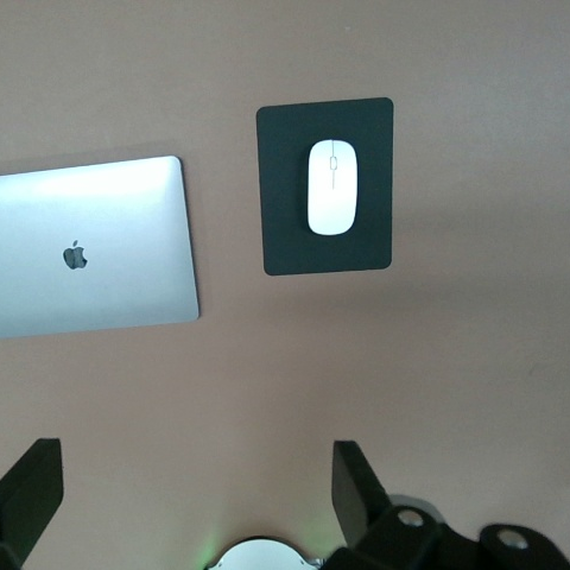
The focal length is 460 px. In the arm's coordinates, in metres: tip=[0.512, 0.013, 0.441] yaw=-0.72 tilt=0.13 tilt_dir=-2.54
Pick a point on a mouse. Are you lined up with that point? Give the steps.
Mouse: pixel (331, 202)
Going straight down, the gripper lands at: (228, 265)
Gap right in the image ≈ 0.126 m
Gap up in the image ≈ 0.079 m
Image right, in the arm's axes = (cos(yaw), sin(yaw)) = (cos(-0.72), sin(-0.72)) = (0.752, -0.659)
Image up, in the arm's axes = (-sin(yaw), cos(yaw)) = (0.659, 0.752)
Move = gap right × image right + gap up × image up = 0.126 × (0.752, -0.659) + 0.079 × (0.659, 0.752) = (0.147, -0.024) m
Goal = tip + move = (0.512, 0.013) + (0.147, -0.024) = (0.659, -0.011) m
Length of the move = √(0.147² + (-0.024)²) = 0.149 m
Lined up (within 0.02 m)? 0.149 ≥ 0.02, so no
